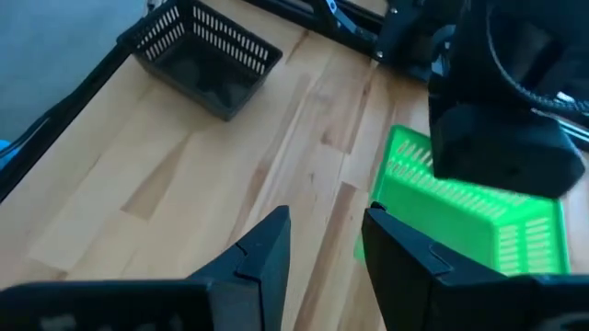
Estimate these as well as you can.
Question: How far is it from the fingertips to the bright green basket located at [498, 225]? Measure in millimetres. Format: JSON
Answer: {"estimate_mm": 349}

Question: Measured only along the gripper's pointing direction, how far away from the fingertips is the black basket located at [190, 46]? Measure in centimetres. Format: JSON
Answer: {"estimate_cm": 34}

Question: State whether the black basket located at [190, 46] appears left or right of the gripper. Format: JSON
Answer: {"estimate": "left"}

